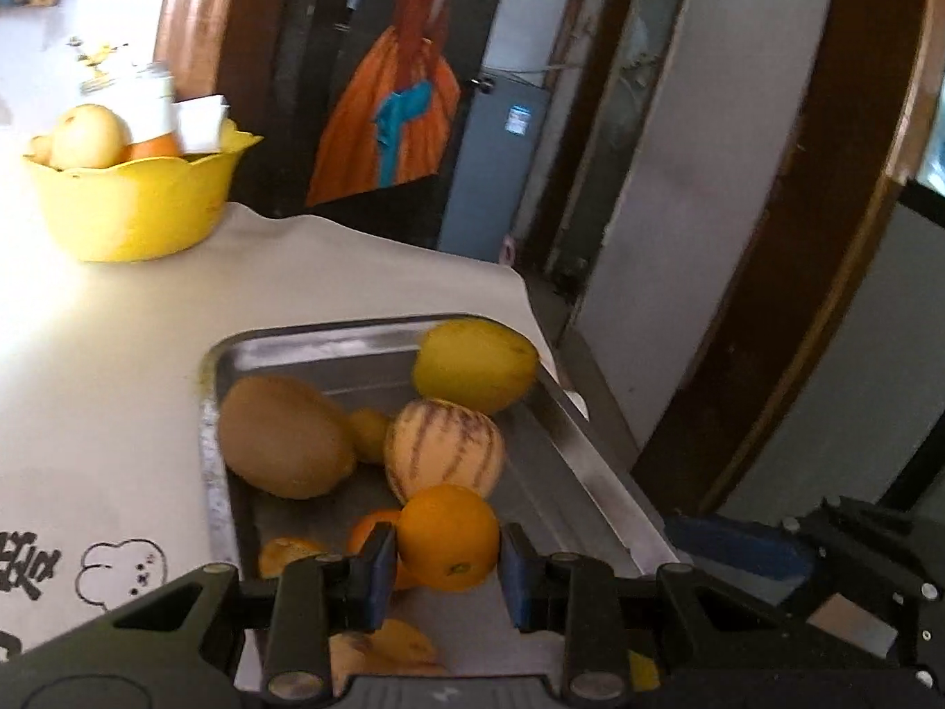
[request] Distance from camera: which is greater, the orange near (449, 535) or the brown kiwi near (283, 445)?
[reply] brown kiwi
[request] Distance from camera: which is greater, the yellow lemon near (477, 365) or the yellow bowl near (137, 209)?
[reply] yellow bowl
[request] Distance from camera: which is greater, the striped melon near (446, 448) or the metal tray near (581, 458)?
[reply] metal tray
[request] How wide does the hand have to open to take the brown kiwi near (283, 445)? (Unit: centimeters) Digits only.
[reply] 6.4
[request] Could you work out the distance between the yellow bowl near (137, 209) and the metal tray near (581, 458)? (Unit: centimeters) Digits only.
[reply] 34.8
